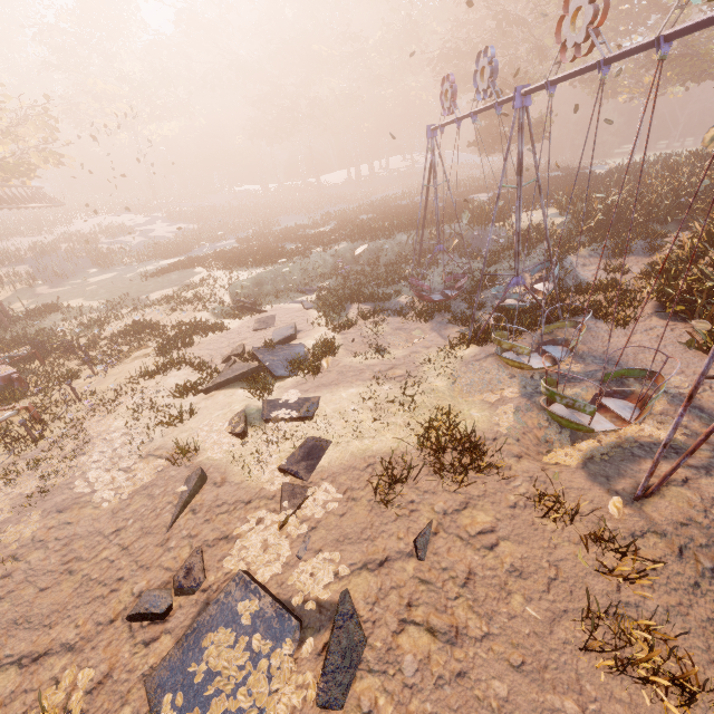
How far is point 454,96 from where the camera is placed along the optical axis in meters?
11.2

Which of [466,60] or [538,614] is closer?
[538,614]

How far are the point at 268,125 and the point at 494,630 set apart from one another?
202ft

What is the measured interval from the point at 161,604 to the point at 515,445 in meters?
6.58

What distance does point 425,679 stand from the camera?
13.4 ft

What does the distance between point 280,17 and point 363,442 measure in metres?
66.2

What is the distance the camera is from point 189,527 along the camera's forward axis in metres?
6.59

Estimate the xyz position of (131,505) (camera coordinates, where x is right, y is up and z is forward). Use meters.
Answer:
(-4.65, -3.06, 7.34)

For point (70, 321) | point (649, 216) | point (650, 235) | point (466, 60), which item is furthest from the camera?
point (466, 60)

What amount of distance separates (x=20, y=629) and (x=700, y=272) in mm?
17402

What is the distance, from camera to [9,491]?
7.87 meters

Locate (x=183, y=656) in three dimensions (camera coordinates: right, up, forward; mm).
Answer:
(-2238, -3864, 4605)

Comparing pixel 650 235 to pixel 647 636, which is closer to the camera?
pixel 647 636

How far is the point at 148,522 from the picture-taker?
685 centimetres

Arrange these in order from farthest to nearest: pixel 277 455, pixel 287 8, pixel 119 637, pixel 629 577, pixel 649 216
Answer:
1. pixel 287 8
2. pixel 649 216
3. pixel 277 455
4. pixel 119 637
5. pixel 629 577

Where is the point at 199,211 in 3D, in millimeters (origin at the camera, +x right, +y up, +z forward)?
(-22455, 20709, 50781)

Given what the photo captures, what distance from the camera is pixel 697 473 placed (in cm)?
584

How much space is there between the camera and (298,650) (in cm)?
454

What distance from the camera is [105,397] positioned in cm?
1125

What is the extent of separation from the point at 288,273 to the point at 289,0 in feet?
179

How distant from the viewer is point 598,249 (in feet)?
53.4

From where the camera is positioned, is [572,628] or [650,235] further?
[650,235]

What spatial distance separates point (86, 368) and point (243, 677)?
13.2 m
